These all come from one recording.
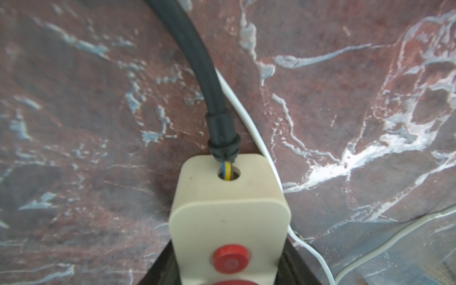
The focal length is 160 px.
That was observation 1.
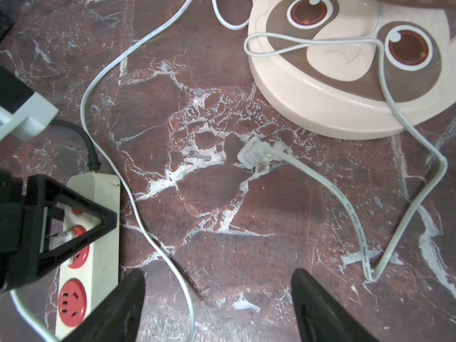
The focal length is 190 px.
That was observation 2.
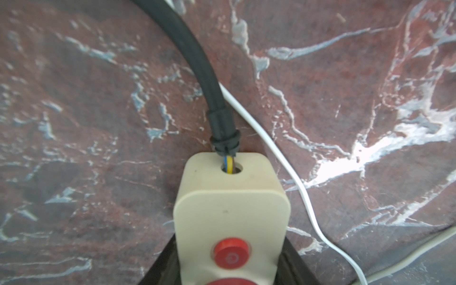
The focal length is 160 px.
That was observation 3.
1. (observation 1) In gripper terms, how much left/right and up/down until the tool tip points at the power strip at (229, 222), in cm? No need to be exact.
0 right; 3 up
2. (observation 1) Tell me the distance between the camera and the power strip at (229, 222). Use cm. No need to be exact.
6
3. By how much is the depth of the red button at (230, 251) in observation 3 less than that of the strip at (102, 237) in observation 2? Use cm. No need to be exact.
12
